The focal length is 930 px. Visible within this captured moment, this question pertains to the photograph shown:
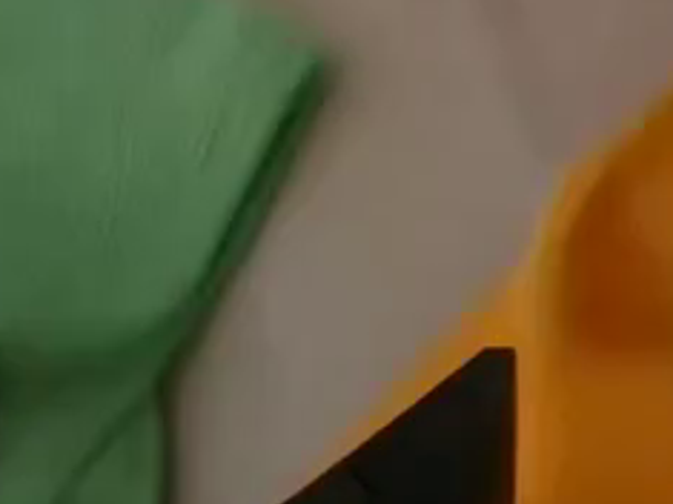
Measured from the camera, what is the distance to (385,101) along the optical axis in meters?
0.16

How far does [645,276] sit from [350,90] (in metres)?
0.06

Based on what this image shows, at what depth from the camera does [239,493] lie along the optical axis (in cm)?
16.5

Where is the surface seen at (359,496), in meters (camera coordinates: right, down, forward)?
(0.002, 0.018, 0.070)

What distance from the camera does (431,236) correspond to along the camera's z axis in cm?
15.6

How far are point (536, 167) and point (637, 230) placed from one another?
0.87 inches

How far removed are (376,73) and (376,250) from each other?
1.23 inches

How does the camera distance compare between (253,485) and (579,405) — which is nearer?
(579,405)

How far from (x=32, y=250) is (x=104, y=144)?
0.02 meters

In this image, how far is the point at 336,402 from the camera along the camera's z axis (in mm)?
159

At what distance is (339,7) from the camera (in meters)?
0.17

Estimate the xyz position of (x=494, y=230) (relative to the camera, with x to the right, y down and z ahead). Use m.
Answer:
(0.026, -0.003, 0.151)

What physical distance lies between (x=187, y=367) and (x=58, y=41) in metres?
0.07

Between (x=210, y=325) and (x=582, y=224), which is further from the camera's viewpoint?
(x=210, y=325)

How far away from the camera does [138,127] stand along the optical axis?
0.18 meters

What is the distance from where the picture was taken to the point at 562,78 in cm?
14.9

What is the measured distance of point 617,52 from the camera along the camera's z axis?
146 millimetres

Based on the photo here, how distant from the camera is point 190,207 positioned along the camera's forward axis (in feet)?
0.57

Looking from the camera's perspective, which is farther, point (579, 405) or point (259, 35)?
point (259, 35)

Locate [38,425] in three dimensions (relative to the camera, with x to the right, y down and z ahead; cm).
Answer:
(-4.8, 2.9, 17.0)

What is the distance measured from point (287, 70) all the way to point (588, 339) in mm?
72
